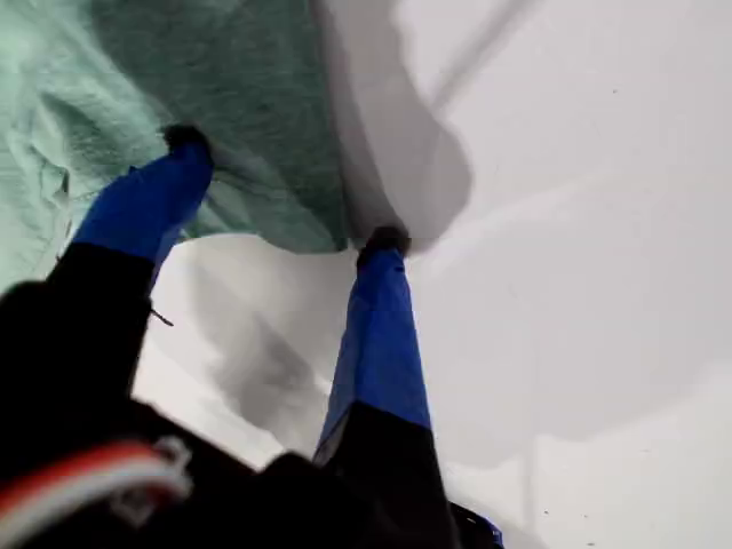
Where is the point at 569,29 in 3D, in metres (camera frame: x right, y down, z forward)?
(0.041, -0.049, 0.114)

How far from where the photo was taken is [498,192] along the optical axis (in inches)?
5.61

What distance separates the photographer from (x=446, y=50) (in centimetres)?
12.3

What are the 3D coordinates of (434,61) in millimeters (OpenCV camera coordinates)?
(16, -47, 125)

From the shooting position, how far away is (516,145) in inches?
5.24

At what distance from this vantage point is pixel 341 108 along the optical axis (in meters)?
0.138

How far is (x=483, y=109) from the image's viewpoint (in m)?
0.129

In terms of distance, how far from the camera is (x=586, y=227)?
142mm

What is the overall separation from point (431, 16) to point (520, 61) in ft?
0.069

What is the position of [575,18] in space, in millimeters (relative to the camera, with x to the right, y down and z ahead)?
(42, -51, 112)

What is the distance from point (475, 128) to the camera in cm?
13.3

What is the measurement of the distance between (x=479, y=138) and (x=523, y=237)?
31mm

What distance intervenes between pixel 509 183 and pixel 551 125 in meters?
0.018

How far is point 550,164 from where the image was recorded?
134 millimetres

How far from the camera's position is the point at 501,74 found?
0.404 ft
